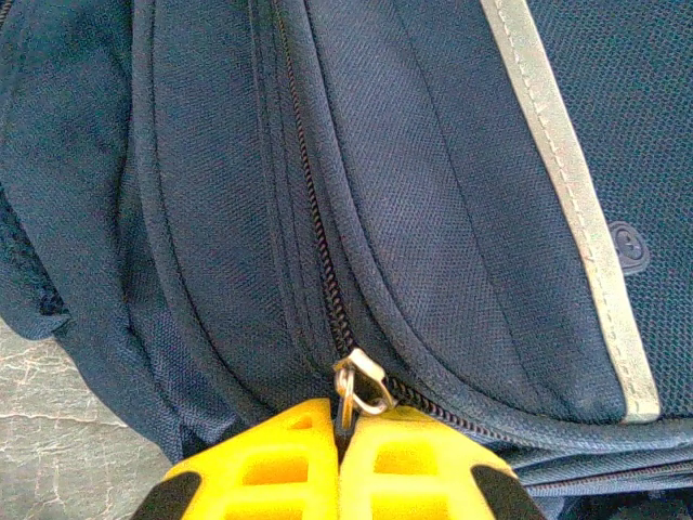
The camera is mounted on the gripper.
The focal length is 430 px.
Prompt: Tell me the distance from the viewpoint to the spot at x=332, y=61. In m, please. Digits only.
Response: 0.089

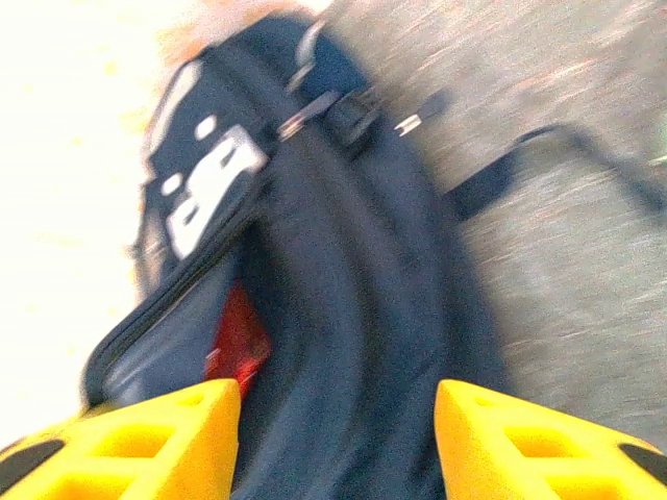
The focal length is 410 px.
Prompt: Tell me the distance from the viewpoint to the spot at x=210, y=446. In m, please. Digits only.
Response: 0.073

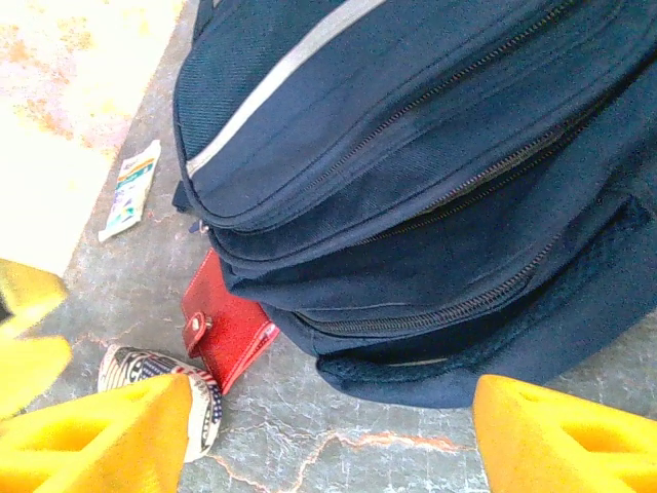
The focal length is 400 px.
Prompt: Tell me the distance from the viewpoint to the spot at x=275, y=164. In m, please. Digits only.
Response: 0.196

